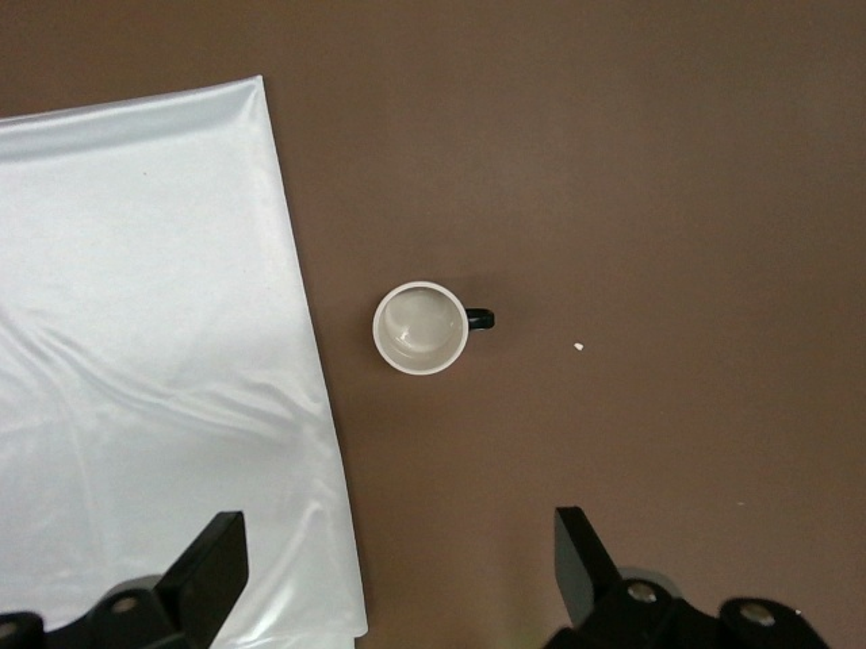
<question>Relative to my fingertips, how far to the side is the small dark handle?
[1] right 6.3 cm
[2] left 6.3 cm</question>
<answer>1</answer>
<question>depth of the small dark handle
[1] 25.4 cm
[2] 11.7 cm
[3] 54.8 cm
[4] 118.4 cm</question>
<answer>3</answer>
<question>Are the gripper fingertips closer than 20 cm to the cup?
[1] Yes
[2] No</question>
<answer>2</answer>
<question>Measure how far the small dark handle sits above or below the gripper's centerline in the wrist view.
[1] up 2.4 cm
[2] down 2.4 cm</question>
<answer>1</answer>
